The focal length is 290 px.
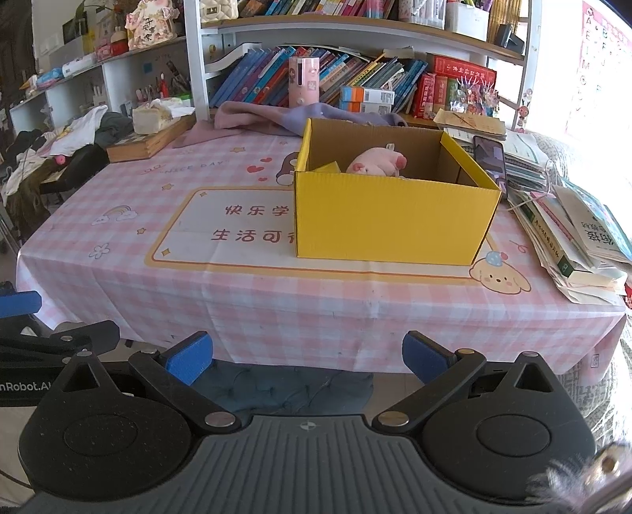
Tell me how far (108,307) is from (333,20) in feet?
2.750

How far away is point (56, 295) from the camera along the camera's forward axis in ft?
1.460

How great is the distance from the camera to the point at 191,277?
0.350 metres

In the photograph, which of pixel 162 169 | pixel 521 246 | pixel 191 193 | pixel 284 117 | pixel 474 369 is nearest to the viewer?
pixel 474 369

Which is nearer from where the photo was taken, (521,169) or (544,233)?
(544,233)

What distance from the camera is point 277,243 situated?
397mm

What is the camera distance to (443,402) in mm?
61

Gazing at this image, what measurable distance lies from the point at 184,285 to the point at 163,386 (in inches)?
12.09

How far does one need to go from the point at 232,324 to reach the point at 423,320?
249 mm

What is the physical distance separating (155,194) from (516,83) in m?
1.190

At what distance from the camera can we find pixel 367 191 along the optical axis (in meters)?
0.299

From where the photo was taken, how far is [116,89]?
79.6 centimetres

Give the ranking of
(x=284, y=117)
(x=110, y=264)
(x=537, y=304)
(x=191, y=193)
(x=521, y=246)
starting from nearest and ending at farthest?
(x=537, y=304) → (x=110, y=264) → (x=521, y=246) → (x=191, y=193) → (x=284, y=117)

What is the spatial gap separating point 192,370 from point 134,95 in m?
1.254

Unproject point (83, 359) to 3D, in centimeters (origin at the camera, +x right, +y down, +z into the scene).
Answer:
(-6.8, 2.9, 6.8)

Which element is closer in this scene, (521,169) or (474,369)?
(474,369)

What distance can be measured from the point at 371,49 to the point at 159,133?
0.711 meters

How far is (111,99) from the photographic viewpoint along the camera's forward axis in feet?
2.600

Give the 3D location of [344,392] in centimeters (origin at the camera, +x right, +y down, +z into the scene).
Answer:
(12.5, 42.6, 90.6)

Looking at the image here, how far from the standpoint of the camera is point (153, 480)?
3.5cm

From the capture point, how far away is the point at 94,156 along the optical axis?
2.317ft

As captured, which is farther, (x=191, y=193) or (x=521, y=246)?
(x=191, y=193)

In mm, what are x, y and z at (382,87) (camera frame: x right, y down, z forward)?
(222, -513, 730)
